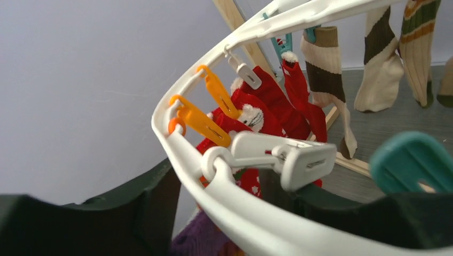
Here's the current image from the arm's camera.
The gripper must shift which way to line up with the white plastic clip @ (242, 69), left or right?
=> right
Distance the end effector must still advance to come level with the white plastic clip @ (242, 69), in inches? Digits only.
=> 4.3
